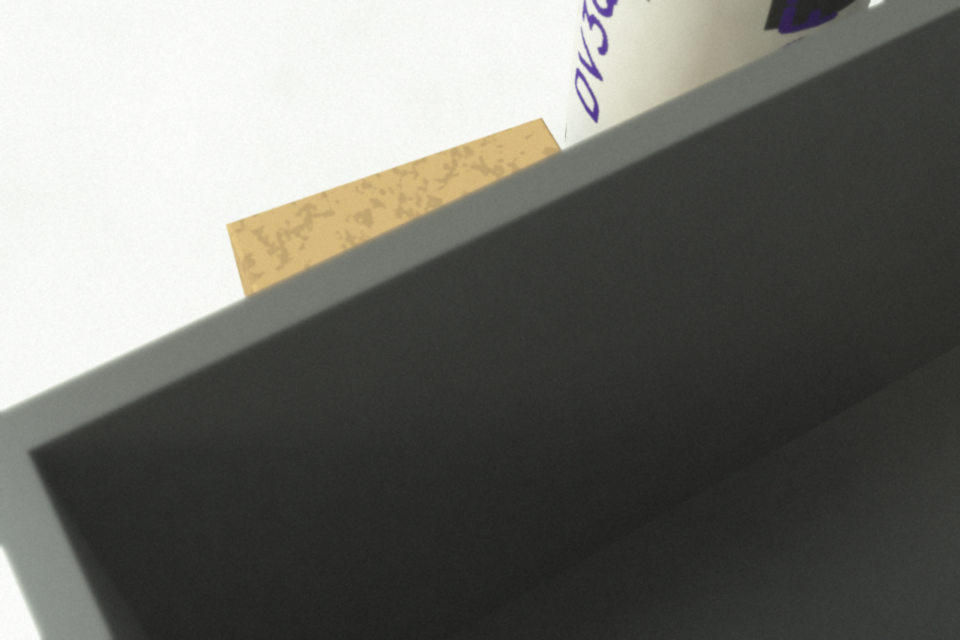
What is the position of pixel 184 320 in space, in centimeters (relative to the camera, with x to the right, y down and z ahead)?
(-6.0, 0.0, 26.0)

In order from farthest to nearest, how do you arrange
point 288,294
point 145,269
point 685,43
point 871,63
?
1. point 145,269
2. point 685,43
3. point 871,63
4. point 288,294

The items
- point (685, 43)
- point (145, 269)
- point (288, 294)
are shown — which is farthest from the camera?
point (145, 269)

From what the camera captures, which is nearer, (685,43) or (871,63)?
(871,63)

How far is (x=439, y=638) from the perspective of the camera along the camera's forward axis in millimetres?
221

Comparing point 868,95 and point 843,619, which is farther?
point 843,619

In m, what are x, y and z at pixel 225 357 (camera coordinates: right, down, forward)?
(-0.023, 0.003, 0.118)

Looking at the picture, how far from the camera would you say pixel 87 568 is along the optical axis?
0.115 meters

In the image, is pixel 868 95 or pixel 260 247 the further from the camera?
pixel 260 247

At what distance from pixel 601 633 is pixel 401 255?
12.1 centimetres

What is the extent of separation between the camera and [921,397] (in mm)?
250

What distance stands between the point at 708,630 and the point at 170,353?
0.137 metres

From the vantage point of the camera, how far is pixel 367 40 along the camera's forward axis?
301 millimetres

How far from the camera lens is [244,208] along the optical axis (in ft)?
0.902

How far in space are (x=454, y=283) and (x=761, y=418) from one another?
0.108 meters

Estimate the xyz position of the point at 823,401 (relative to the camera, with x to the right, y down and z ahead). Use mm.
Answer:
(63, 15, 235)

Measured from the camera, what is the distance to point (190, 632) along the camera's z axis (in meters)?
0.162

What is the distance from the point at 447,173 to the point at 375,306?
0.413 ft

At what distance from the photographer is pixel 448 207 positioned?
5.00 inches

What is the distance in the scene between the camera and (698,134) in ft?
0.436

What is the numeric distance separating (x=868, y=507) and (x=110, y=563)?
15.0 cm

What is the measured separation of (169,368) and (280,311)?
1.1 centimetres

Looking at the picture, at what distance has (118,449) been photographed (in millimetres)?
120
